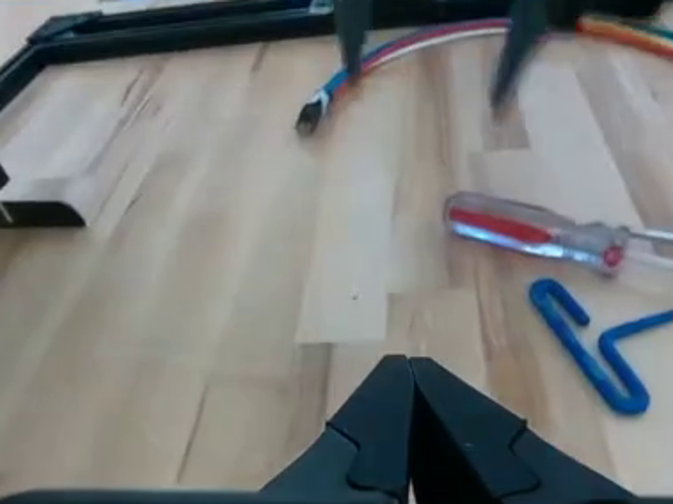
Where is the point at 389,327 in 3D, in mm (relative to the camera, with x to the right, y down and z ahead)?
(26, 37, 275)

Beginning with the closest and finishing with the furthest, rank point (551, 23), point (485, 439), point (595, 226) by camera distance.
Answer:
point (485, 439) → point (551, 23) → point (595, 226)

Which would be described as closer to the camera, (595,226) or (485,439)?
(485,439)

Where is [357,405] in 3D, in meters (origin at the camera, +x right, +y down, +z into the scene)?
(0.003, 0.022, 0.081)

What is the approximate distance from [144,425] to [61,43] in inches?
19.57

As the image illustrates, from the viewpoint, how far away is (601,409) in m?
0.225

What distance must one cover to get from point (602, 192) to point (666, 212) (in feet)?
0.116

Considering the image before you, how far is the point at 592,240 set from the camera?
28.0 cm

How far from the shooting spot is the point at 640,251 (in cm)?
28.6

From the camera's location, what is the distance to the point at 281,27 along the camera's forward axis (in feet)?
1.857

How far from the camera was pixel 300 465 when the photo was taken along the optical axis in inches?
2.51

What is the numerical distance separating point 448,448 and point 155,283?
281 mm

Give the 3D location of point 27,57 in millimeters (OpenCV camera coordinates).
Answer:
(-310, -194, 593)

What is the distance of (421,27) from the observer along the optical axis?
0.538m

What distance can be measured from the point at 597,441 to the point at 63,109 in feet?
1.664

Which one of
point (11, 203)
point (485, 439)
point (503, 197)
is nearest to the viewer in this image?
point (485, 439)

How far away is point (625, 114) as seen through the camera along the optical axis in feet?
1.259

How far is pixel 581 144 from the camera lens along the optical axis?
0.365m

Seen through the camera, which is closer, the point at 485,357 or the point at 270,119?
the point at 485,357

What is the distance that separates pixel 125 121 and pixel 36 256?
0.553ft

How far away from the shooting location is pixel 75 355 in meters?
0.292

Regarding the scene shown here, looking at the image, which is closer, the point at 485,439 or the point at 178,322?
the point at 485,439

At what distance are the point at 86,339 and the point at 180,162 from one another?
0.544ft
